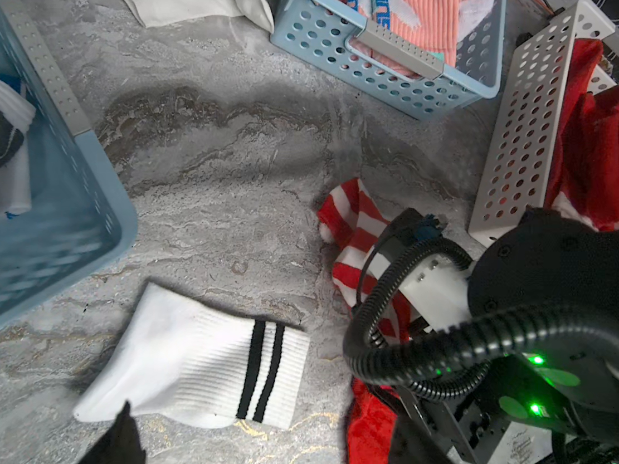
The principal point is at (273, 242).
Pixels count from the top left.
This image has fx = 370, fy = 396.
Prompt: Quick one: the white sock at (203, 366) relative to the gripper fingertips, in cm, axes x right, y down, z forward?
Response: (-4.8, 4.4, 18.3)

